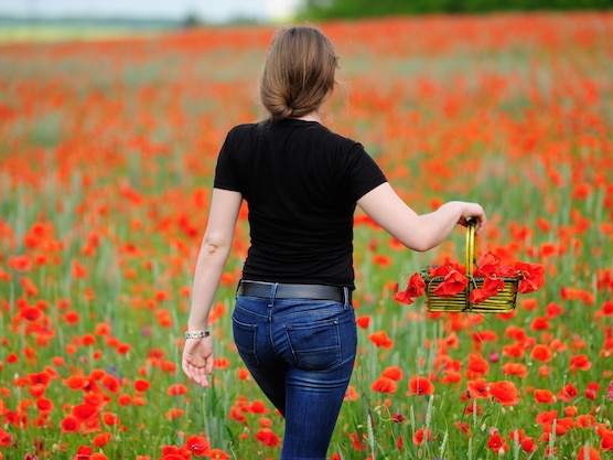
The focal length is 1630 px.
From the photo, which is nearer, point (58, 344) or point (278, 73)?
point (278, 73)

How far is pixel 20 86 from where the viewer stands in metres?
30.1

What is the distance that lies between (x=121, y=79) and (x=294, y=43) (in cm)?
2864

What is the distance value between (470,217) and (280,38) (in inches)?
28.0

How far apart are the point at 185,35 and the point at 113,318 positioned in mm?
47638

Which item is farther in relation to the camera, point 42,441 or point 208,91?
point 208,91

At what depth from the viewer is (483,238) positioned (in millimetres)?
10889

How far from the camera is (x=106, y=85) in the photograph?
31235 mm

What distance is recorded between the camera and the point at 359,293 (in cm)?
935

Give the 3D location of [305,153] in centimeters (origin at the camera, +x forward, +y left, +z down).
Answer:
(429, 0, -20)

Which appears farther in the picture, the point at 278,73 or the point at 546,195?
the point at 546,195

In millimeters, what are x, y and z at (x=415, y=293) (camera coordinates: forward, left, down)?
(4287, -286, 169)

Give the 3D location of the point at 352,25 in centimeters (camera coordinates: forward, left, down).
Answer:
(5196, -146, -652)

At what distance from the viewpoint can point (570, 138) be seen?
1713 centimetres

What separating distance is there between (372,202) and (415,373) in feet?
8.80

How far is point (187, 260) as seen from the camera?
33.2 ft

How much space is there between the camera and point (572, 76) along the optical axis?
78.2ft

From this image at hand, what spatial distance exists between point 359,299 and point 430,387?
13.5ft

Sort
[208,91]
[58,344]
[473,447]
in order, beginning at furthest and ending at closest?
[208,91] > [58,344] > [473,447]

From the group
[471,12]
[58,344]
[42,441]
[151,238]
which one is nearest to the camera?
[42,441]

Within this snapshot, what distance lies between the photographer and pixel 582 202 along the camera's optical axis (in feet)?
40.9

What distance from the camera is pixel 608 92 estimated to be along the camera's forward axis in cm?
2084

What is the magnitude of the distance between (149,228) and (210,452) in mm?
7394
